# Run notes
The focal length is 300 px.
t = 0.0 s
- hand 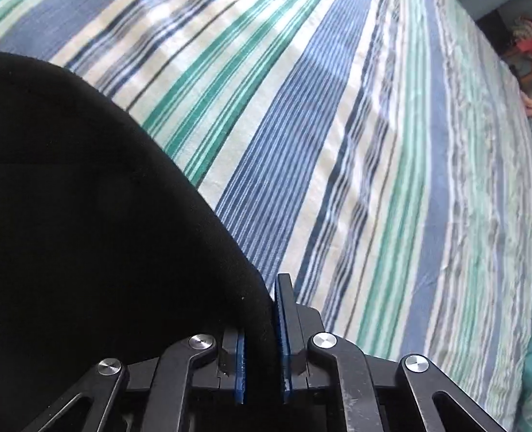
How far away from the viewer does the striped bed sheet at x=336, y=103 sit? 9.9 inches.
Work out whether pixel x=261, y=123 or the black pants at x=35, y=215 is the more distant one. Pixel x=261, y=123.
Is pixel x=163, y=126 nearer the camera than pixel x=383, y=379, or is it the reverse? Pixel x=383, y=379.
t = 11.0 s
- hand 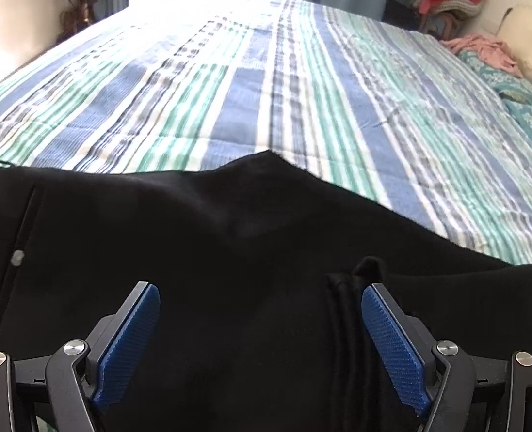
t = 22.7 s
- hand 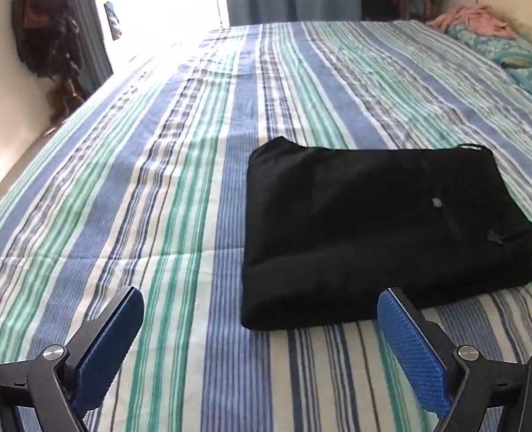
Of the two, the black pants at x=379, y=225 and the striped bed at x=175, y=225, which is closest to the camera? The black pants.
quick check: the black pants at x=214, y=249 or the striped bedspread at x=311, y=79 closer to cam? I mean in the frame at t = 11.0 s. The black pants.
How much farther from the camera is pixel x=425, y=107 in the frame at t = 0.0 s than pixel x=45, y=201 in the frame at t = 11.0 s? 7.1 inches.
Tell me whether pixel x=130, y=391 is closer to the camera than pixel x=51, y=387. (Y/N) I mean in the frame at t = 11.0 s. N.
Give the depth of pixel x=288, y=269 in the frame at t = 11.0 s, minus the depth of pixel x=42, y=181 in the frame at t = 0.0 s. 3.7 inches.
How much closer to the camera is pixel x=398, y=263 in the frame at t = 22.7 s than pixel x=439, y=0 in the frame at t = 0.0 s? 16.8 inches.
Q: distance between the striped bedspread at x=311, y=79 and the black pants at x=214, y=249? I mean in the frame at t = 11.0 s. 16.7 inches.
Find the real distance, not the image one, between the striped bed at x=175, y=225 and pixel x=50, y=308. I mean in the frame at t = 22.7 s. 7.4 inches.
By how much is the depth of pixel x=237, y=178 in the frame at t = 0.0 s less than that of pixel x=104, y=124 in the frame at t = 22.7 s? 16.3 inches.
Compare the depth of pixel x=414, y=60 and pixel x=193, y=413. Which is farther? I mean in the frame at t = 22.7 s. Pixel x=414, y=60.
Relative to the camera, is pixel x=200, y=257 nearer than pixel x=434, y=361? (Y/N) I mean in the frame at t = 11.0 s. N.
